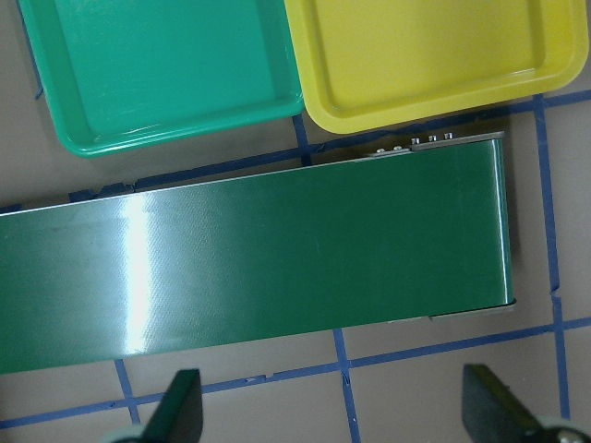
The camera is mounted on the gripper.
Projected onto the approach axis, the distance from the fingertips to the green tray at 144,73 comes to 11.2 inches.
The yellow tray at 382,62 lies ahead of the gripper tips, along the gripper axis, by 11.1 inches.
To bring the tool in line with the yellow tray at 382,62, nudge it right.
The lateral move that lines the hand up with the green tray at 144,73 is 6.4 inches to the left.
